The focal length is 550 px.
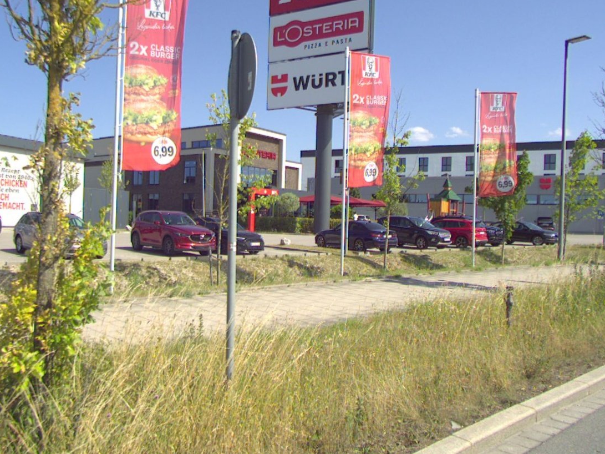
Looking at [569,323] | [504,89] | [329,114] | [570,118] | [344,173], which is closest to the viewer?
[569,323]

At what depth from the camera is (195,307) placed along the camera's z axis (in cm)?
798

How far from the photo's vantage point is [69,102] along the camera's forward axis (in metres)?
3.31

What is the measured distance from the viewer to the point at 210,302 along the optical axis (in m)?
8.56

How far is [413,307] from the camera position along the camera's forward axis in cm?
871

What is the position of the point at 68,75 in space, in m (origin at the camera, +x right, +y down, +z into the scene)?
(-1.46, -0.91, 3.28)

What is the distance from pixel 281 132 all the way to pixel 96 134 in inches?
2123

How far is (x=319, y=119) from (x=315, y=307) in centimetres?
3434

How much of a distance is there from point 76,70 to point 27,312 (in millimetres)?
4838

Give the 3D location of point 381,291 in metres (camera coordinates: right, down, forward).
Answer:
(1.44, 1.17, 10.66)

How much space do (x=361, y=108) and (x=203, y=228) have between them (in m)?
7.33

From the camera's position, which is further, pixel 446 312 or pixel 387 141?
pixel 387 141

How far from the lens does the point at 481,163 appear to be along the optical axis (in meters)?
22.1

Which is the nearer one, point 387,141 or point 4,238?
point 387,141

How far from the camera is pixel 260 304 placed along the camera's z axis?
28.7ft

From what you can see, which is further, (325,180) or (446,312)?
(325,180)

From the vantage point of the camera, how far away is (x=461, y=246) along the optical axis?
30.1m

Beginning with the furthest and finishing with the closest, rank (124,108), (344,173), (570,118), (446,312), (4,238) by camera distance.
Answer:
1. (4,238)
2. (570,118)
3. (344,173)
4. (124,108)
5. (446,312)

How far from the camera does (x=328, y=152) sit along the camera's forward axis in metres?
41.7

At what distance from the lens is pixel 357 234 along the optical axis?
1051 inches

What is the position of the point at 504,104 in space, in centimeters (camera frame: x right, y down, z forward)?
(767, -453, 2236)

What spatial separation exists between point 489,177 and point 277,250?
9173 mm

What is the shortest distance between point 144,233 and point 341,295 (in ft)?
44.5
